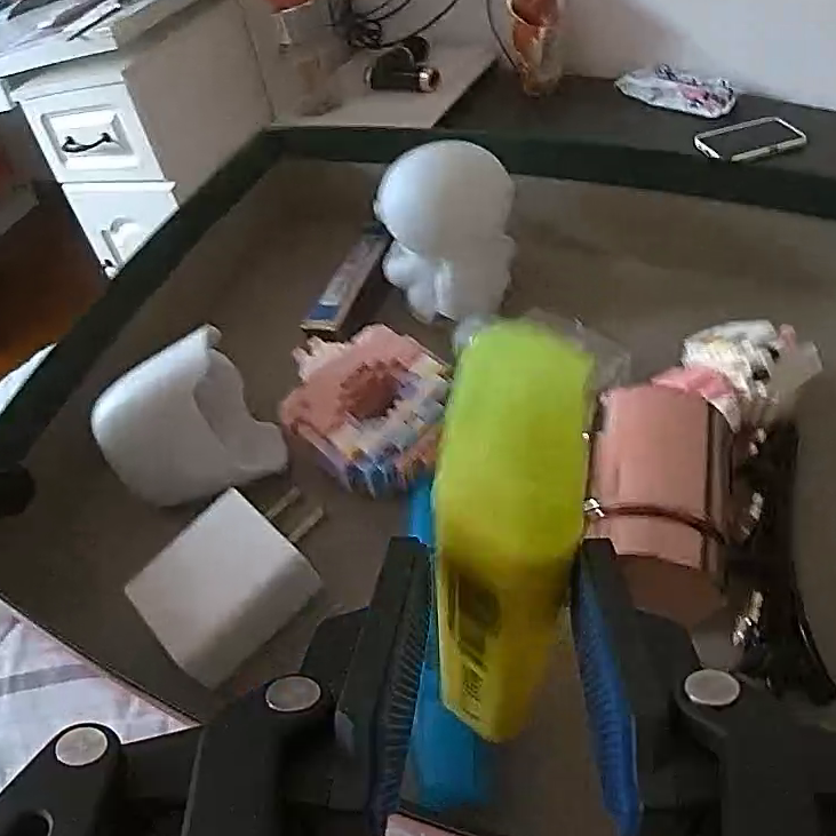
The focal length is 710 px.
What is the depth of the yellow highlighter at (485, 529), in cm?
11.0
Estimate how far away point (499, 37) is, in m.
1.14
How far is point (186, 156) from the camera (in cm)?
92.9
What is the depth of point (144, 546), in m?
0.22
